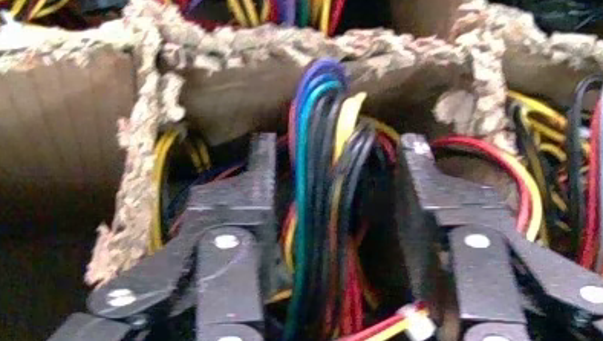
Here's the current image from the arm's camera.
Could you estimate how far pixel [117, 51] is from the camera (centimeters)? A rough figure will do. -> Approximately 16cm.
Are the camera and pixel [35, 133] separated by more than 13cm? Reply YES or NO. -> YES
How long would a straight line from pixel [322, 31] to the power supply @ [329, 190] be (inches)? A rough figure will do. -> Straight line: 2in.
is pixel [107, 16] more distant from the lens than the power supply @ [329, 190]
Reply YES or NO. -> YES
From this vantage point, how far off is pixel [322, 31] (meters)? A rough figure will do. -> The depth is 0.18m.
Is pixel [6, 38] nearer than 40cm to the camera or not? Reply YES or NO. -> YES
